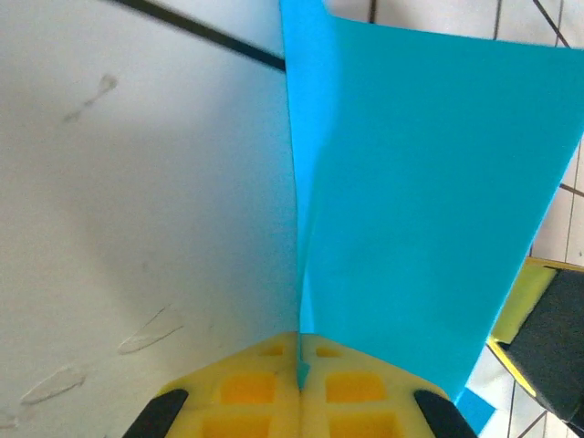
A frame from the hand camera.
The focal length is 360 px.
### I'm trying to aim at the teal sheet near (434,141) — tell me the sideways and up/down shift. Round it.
right: 4cm, up: 5cm

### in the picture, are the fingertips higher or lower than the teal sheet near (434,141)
lower

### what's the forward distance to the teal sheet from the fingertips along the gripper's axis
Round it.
approx. 3cm

